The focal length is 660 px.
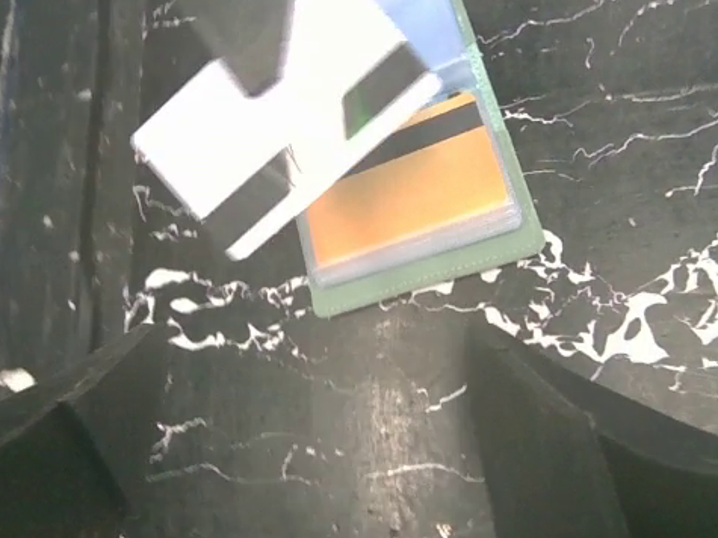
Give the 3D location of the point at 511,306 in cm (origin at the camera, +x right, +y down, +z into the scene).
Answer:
(6.3, 1.5, 27.8)

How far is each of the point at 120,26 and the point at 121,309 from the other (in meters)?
0.166

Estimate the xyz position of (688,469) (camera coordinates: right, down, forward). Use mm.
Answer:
(31, 19, 64)

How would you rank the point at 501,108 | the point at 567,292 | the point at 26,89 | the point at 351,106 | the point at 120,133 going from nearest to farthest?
the point at 351,106
the point at 567,292
the point at 501,108
the point at 120,133
the point at 26,89

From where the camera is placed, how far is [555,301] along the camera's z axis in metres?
0.273

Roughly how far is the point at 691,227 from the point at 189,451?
0.789ft

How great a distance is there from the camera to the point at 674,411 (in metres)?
0.254

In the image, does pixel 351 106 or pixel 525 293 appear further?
pixel 525 293

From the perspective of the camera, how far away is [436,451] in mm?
278

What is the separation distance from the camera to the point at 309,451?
0.295 m

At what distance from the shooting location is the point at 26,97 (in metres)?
0.383

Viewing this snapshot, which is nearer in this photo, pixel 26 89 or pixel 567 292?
pixel 567 292

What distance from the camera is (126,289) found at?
0.339 m

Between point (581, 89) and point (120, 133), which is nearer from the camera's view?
point (581, 89)

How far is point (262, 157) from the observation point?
0.660 feet

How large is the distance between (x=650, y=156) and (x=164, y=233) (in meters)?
0.231

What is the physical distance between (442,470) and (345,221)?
113mm

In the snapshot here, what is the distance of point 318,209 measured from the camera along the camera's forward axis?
293mm

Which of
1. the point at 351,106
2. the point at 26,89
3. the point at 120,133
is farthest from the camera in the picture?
the point at 26,89

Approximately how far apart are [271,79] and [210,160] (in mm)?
31

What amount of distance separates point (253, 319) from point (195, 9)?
159 mm

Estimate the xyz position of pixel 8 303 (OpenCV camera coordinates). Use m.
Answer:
(-0.201, 0.020, 0.363)

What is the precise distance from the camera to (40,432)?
3.28 inches
